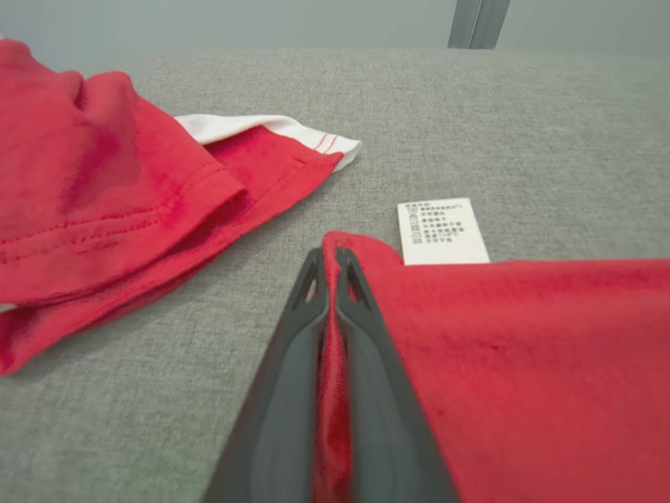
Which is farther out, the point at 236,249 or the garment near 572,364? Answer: point at 236,249
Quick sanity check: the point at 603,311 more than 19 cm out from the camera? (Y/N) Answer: N
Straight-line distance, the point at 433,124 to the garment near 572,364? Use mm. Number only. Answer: 117
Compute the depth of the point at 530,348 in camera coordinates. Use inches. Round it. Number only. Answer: 4
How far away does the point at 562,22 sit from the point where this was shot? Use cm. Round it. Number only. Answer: 47
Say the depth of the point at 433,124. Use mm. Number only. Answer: 163
